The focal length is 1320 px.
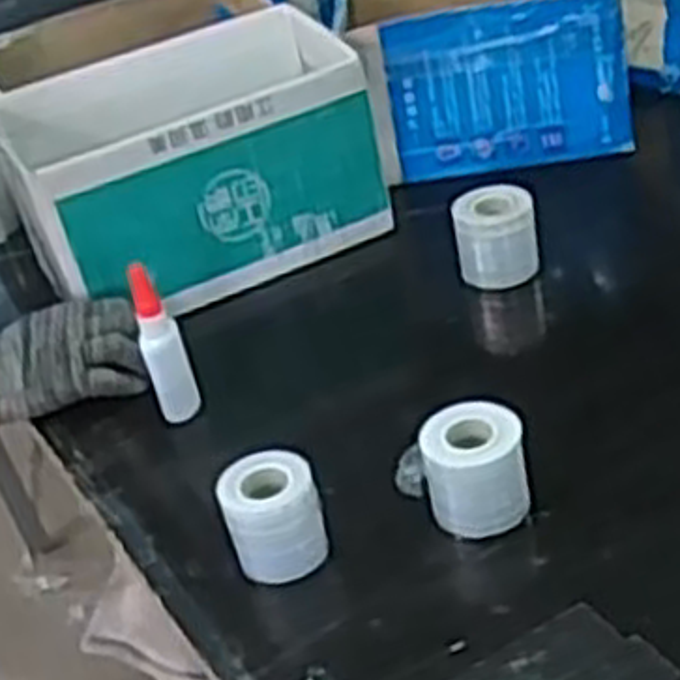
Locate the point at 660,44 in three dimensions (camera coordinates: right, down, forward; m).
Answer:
(0.325, -0.300, 1.348)

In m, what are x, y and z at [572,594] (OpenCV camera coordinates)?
(0.145, 0.159, 0.809)

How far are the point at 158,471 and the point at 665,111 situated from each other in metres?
0.67

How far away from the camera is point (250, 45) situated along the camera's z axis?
49.82 inches

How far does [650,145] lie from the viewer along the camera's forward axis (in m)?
1.36

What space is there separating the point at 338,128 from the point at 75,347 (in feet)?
0.96

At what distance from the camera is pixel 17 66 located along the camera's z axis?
4.440 ft

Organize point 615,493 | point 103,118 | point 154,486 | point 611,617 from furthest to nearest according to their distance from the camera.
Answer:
point 103,118 → point 154,486 → point 615,493 → point 611,617

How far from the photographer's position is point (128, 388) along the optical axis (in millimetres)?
1055

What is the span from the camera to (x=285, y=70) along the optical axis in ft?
4.16

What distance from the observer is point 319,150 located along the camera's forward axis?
1.16 metres

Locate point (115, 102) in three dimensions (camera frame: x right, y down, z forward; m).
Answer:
(-0.200, -0.211, 1.238)

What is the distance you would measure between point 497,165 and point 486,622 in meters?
0.58

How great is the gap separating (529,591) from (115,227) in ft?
1.57

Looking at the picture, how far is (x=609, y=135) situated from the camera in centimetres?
126.1

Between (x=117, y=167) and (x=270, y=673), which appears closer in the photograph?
(x=270, y=673)

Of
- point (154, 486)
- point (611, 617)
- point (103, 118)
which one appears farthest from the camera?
point (103, 118)

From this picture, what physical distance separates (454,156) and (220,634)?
59.3 centimetres

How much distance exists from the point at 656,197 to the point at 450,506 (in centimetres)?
61.7

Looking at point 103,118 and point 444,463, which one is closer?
point 444,463

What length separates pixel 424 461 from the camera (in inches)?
34.01

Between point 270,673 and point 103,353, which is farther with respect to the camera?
point 103,353

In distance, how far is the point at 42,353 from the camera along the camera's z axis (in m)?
1.06
